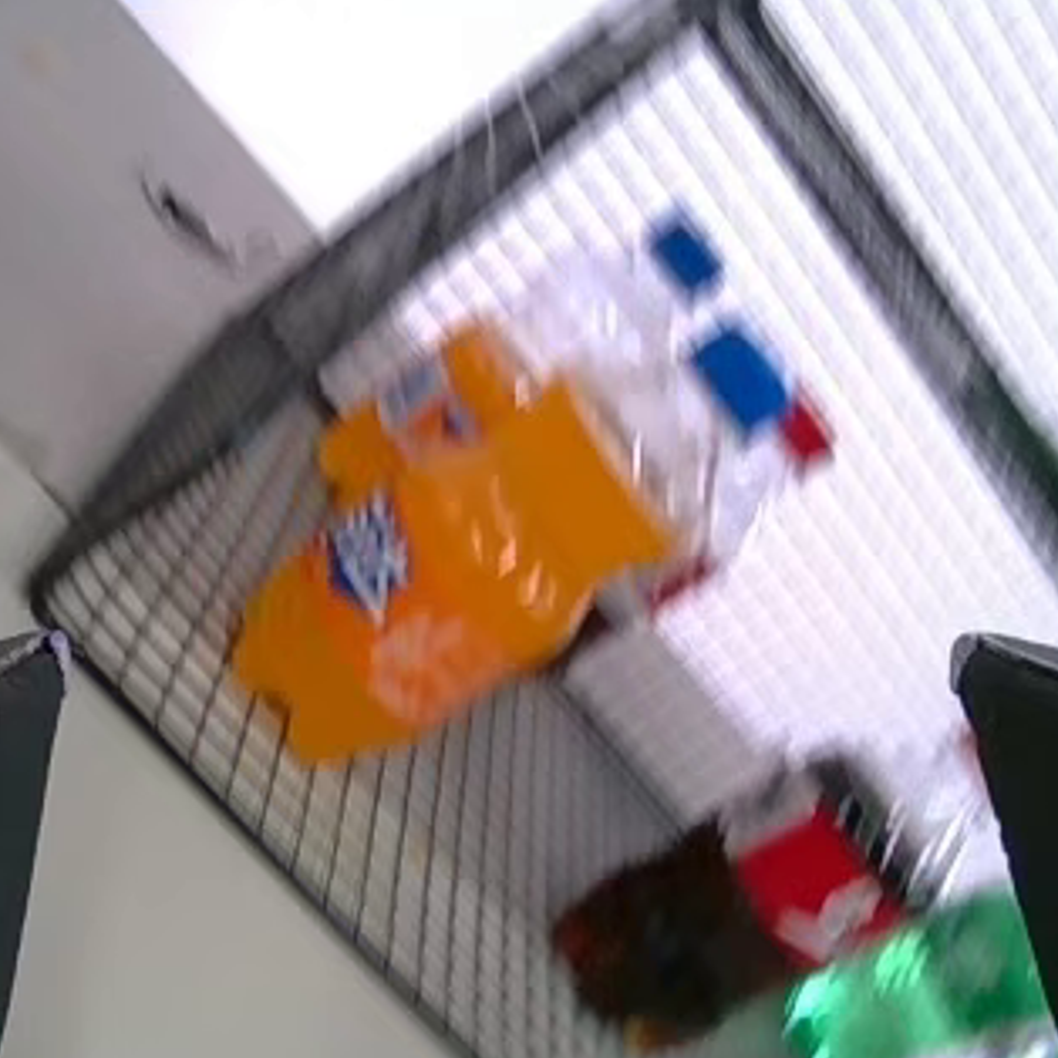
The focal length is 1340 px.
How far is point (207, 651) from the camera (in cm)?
36.3
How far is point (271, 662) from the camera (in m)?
0.363
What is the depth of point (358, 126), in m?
0.675
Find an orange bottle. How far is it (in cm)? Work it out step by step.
Location: (456, 577)
Endpoints: (272, 699), (619, 465)
Apparent size = √((619 - 272)² + (699 - 465)²) = 419 px
Actual size ≈ 11.2 cm
Distance from the camera = focal length × actual size / apparent size = 1340 × 11.2 / 419 = 35.8 cm
